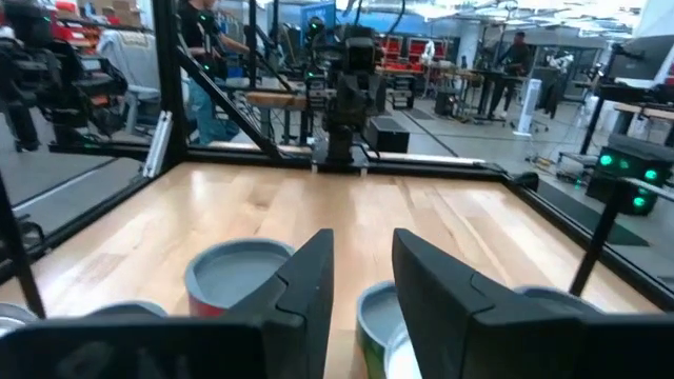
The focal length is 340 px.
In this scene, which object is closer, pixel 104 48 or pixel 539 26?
pixel 104 48

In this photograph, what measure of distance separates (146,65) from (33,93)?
2.285 meters

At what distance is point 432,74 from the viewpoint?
543.3 cm

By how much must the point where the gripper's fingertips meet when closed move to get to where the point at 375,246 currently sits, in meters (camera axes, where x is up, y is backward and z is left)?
(-0.061, -0.359, -0.041)

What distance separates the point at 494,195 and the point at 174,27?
0.716 metres

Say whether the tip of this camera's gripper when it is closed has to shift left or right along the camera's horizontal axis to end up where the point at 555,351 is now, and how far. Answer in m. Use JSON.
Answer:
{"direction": "right", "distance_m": 0.016}

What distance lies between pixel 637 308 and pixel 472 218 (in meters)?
0.240

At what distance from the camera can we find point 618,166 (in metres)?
3.051

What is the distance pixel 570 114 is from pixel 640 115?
2.140 meters

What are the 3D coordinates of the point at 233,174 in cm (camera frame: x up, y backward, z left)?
(3.0, -70.4, 21.5)

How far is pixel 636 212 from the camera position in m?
2.986

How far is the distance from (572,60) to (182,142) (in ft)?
18.451

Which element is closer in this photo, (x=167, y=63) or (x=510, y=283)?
(x=510, y=283)

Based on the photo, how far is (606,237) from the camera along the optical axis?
0.237 m

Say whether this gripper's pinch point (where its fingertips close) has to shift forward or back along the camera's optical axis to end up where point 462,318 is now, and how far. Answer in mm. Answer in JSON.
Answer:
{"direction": "back", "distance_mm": 45}

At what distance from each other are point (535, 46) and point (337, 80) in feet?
18.006

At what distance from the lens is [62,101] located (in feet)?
2.380

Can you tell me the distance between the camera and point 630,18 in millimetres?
4270

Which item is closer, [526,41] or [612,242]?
[612,242]

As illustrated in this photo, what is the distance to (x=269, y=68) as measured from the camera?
2169 mm

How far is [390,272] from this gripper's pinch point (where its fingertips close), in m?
0.320

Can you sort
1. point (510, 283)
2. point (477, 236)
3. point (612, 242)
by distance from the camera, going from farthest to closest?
point (612, 242) > point (477, 236) > point (510, 283)

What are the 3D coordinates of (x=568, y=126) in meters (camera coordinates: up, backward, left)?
(0.915, -5.005, -3.401)

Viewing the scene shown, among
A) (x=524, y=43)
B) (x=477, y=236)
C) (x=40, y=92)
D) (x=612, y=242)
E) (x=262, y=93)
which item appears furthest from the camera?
(x=524, y=43)

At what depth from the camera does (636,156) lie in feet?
9.522

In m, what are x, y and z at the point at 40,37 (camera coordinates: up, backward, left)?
(0.289, -0.647, 0.567)

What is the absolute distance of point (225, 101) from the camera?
0.722 metres
